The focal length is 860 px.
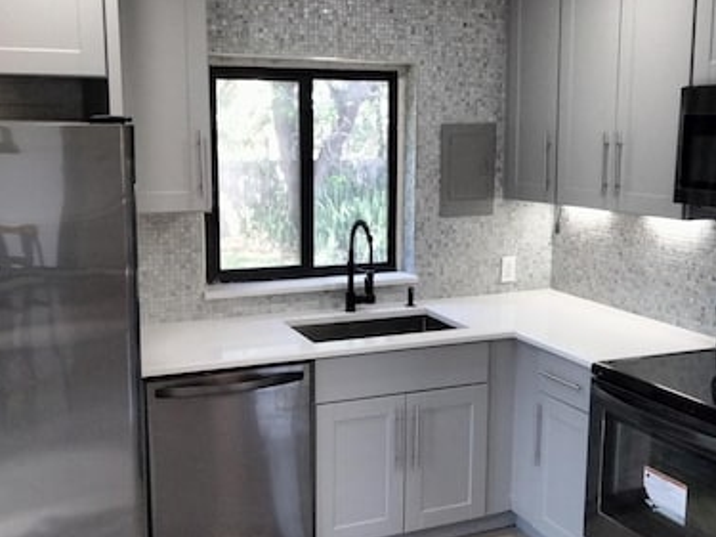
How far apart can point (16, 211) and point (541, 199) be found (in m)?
2.20

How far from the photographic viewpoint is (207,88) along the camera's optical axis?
3.10 metres

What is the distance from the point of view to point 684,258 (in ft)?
11.0

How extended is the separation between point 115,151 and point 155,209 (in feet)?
2.24

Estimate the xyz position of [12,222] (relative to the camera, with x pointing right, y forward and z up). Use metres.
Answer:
(-0.93, 2.33, 0.12)

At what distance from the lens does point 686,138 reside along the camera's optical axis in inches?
113

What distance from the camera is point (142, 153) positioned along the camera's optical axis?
3047 millimetres

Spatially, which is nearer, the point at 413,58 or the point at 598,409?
the point at 598,409

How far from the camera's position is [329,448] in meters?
3.17

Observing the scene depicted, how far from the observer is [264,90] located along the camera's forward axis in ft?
11.7

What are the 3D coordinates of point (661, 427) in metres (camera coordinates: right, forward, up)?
(0.91, 2.55, -0.47)

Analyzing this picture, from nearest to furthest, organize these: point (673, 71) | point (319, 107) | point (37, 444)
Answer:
point (37, 444) → point (673, 71) → point (319, 107)

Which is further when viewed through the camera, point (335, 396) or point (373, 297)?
point (373, 297)

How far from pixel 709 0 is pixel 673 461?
4.92 feet

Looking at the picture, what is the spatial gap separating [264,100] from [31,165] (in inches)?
55.5

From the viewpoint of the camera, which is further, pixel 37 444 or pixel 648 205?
pixel 648 205

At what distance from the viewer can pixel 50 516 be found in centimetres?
248

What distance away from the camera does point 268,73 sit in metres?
3.56

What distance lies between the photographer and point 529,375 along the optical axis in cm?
333

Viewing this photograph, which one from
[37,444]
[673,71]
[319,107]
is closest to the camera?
[37,444]

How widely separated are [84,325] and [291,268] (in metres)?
1.39

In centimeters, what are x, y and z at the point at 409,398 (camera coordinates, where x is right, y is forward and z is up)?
(20, 326, -49)

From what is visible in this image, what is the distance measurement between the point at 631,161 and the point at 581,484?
1192mm
